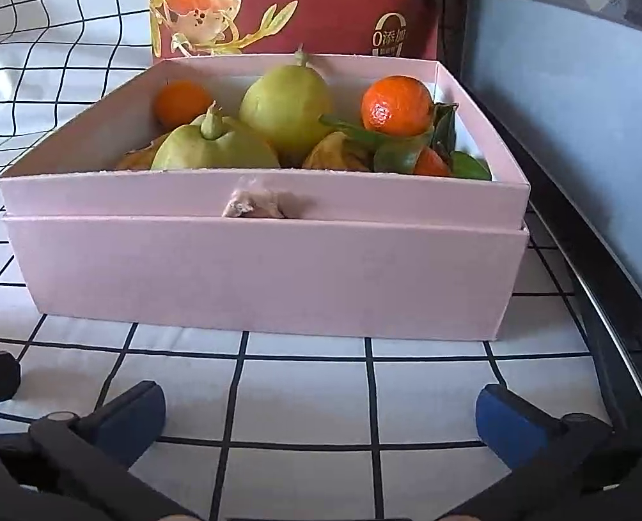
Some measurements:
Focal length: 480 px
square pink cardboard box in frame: Y
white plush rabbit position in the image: Not found
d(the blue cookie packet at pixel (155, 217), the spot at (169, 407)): No blue cookie packet in this image
